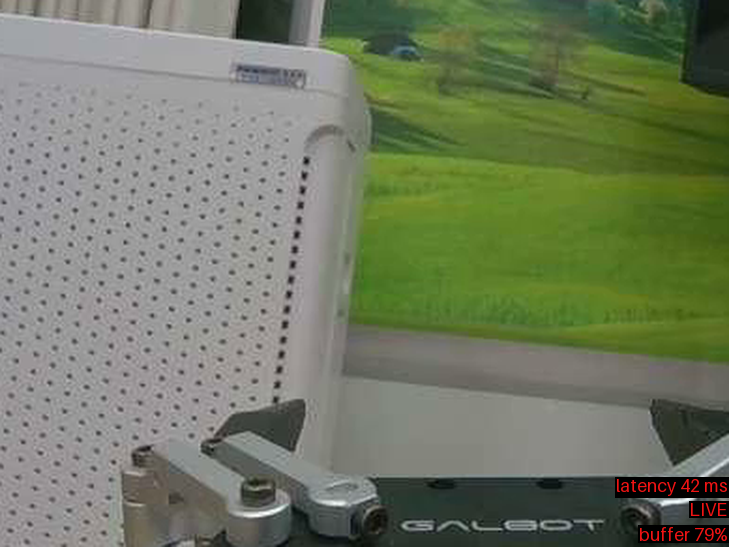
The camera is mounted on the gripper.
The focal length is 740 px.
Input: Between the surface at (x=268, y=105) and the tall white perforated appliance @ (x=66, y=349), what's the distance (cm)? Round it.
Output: 29
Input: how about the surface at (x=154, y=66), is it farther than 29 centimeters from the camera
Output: yep
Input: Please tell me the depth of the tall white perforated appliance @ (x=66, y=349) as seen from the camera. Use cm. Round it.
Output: 70
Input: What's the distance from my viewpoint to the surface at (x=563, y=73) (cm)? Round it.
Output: 116
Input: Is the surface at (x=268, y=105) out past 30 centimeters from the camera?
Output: yep
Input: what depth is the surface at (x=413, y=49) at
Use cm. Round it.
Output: 118
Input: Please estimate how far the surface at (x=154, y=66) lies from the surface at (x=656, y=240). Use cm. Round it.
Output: 80
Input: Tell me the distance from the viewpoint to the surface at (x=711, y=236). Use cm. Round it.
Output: 113
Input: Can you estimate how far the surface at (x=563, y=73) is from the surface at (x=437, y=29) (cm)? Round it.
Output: 22
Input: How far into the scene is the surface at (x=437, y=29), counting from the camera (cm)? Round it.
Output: 118
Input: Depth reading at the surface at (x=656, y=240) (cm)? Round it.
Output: 114
